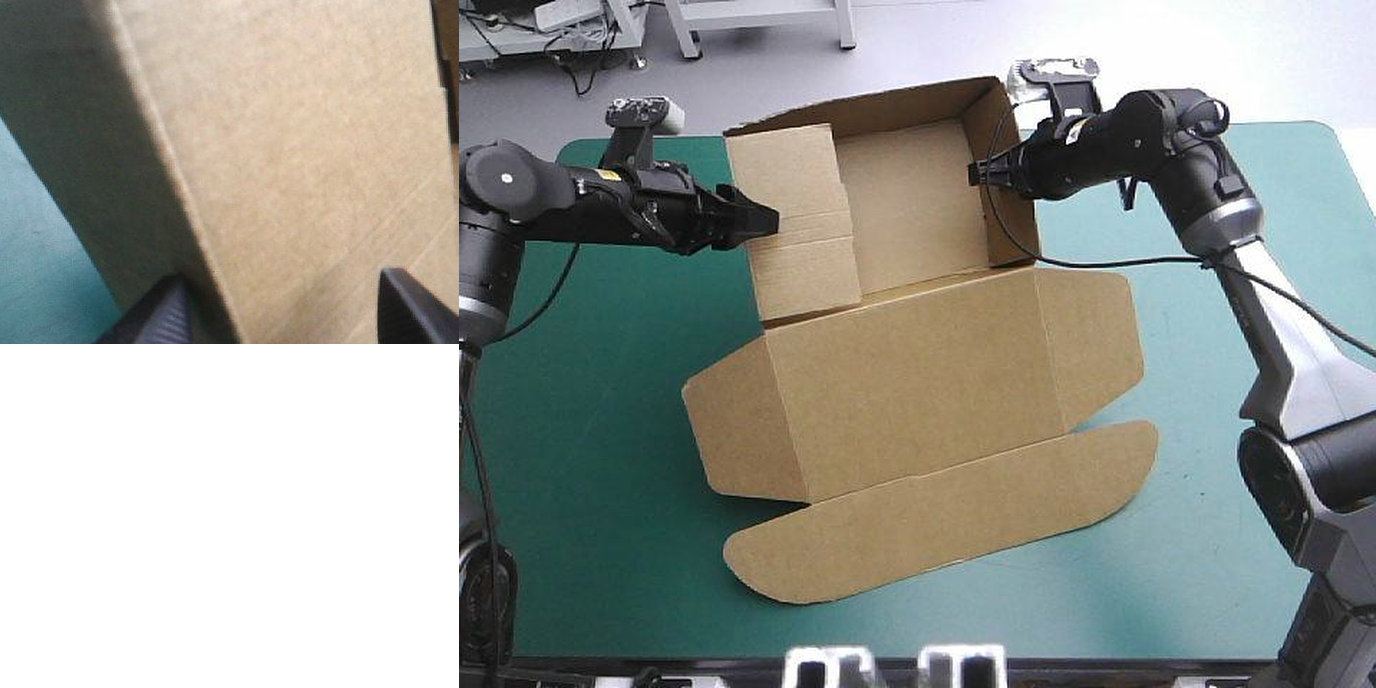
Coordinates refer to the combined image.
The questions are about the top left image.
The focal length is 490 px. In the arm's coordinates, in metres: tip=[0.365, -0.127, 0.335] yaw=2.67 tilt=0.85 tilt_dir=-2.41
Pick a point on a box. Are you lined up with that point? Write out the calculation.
Box: at (293, 163)
Spot straight below the gripper: (282, 309)
Error right in the image ≈ -0.003 m
Error up in the image ≈ 0.032 m
Image right, in the arm's axes = (cos(yaw), sin(yaw)) = (cos(2.67), sin(2.67)) = (-0.891, 0.454)
Image up, in the arm's axes = (-sin(yaw), cos(yaw)) = (-0.454, -0.891)
Move = error right * image right + error up * image up = -0.003 * (-0.891, 0.454) + 0.032 * (-0.454, -0.891) = (-0.012, -0.030) m
Goal = tip + move = (0.365, -0.127) + (-0.012, -0.030) = (0.353, -0.157) m
Length of the move = sqrt((-0.012)^2 + (-0.030)^2) = 0.032 m
Lined up (within 0.02 m)? 0.032 >= 0.02, so no
